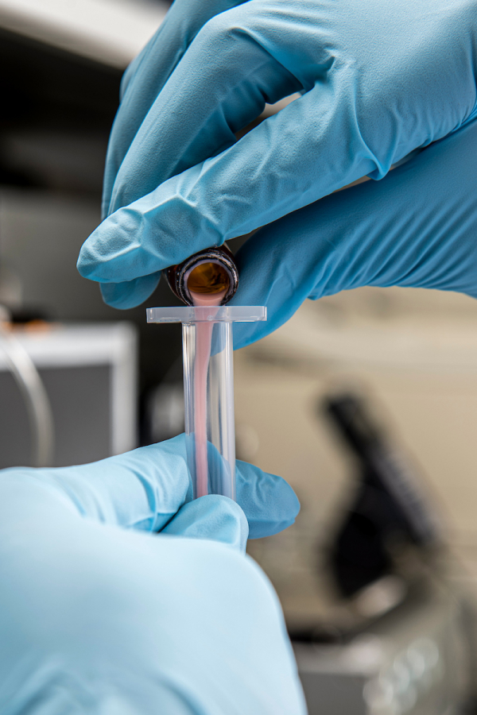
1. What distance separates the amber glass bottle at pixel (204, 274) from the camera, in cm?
20.0 centimeters
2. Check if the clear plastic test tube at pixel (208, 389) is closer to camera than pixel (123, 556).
no
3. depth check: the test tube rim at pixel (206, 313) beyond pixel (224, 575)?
yes
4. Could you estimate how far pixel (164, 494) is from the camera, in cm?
19.1 centimeters
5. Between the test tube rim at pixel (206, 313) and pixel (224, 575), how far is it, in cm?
6.6 centimeters
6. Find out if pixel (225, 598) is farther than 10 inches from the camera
no
